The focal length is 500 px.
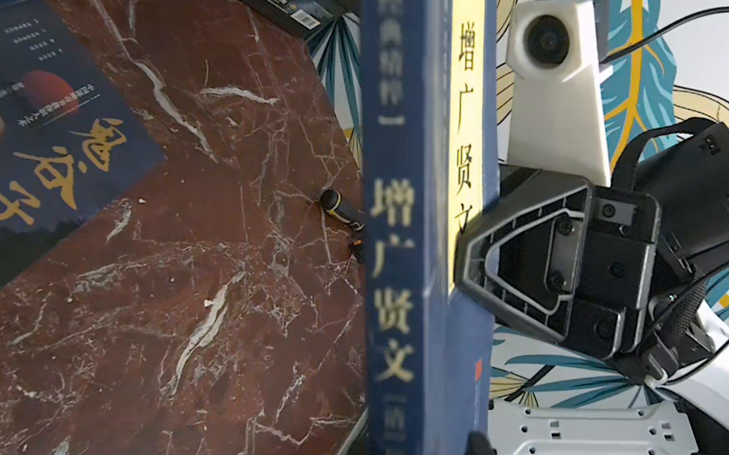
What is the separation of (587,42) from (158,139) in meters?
0.40

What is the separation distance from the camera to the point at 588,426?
0.47 metres

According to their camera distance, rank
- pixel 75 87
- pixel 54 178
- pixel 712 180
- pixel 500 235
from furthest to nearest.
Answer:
pixel 75 87 → pixel 54 178 → pixel 712 180 → pixel 500 235

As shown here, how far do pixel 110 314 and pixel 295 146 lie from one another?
0.32m

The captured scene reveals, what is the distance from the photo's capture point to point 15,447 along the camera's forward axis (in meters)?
0.34

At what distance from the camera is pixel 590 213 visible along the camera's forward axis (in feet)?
0.70

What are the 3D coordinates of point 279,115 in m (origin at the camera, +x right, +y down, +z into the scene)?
(-0.105, -0.137, 0.648)

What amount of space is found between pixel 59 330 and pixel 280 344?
0.21 meters

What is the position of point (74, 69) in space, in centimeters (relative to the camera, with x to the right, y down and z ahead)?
(-22.5, -11.8, 41.1)

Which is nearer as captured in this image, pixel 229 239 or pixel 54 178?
pixel 54 178

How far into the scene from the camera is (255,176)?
0.58 meters

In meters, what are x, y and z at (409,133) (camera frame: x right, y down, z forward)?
(0.006, -0.011, 0.061)

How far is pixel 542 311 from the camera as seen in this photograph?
0.20 meters

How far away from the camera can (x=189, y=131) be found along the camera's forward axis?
1.686 ft

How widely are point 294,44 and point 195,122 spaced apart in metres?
0.26

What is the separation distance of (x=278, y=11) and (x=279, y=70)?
0.07m

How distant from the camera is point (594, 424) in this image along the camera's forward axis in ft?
1.56

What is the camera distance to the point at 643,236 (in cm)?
20.6

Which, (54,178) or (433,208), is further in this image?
(54,178)

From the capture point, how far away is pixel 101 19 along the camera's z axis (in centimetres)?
46.5

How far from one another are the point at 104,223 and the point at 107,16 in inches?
7.43

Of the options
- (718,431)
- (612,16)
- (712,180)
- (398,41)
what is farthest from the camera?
(612,16)

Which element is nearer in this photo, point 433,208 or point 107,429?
point 433,208
